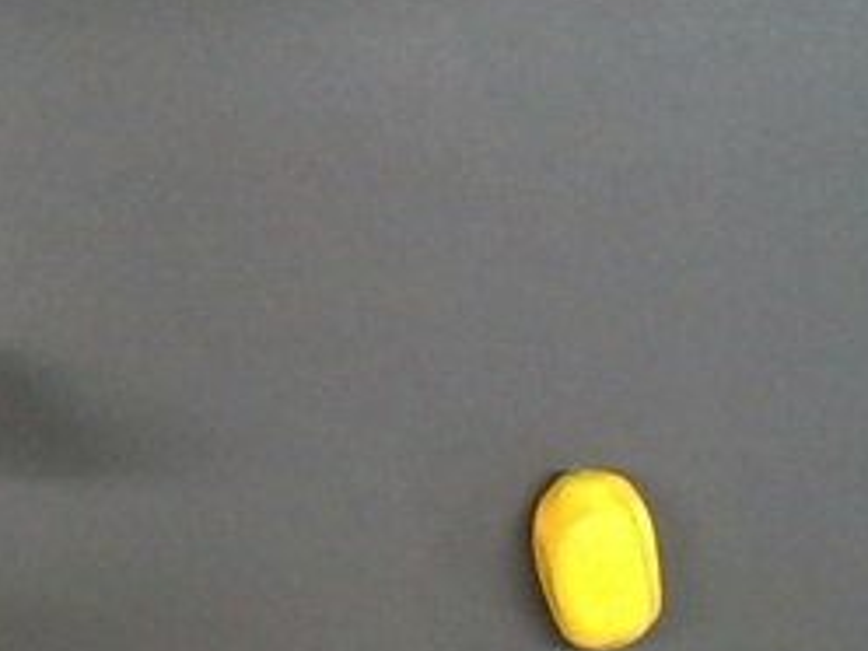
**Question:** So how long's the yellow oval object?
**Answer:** 7.8 centimetres

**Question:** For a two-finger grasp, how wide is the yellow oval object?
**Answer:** 5.1 centimetres

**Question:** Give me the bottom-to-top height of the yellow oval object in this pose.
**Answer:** 4.4 centimetres

